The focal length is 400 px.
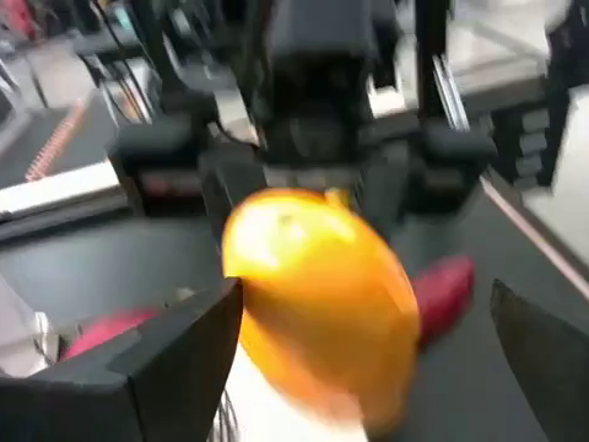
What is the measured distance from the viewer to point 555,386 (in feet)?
0.25

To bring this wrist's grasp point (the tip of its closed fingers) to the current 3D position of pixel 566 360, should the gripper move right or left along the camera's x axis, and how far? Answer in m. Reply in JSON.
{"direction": "right", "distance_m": 0.032}

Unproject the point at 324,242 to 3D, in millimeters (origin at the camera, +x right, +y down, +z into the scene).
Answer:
(8, 6, 106)

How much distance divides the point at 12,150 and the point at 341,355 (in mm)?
3844

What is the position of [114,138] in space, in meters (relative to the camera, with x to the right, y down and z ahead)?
(-0.081, -0.037, 0.188)

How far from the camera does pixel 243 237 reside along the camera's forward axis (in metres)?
0.12

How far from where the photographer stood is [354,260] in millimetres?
106

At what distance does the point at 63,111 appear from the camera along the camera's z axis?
11.942ft

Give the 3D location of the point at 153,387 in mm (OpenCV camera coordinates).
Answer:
(-22, 27, 66)

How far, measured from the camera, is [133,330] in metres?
0.08

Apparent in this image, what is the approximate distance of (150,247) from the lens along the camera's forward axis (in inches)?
20.55

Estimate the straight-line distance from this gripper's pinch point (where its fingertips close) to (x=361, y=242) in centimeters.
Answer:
1.4

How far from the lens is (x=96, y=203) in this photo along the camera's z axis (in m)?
0.62

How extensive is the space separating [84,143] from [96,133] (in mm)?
135

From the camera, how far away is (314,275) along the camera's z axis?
4.14 inches

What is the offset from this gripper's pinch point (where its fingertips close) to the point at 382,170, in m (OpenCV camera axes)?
(0.020, -0.044, 0.074)

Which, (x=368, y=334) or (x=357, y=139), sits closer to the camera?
(x=368, y=334)

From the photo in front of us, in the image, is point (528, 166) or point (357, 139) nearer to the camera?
point (357, 139)

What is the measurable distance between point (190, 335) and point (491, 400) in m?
0.27

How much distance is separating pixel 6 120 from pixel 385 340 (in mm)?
4549

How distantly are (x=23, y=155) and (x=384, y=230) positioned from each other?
3621 mm

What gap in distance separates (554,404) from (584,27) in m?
0.66

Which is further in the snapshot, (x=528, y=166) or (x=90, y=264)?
(x=528, y=166)

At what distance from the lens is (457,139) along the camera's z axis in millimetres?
189

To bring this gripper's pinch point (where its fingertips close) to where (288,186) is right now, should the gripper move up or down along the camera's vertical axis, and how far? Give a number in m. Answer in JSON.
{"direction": "up", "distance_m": 0.038}

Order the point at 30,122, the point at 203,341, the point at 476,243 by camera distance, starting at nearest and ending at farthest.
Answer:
1. the point at 203,341
2. the point at 476,243
3. the point at 30,122

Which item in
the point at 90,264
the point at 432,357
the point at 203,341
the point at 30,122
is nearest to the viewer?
the point at 203,341
